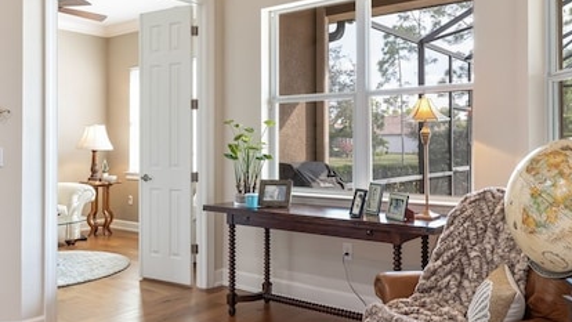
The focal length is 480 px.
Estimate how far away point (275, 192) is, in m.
3.512
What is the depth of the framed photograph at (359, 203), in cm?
308.9
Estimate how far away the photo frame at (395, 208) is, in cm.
284.2
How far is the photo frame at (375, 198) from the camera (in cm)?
305.1
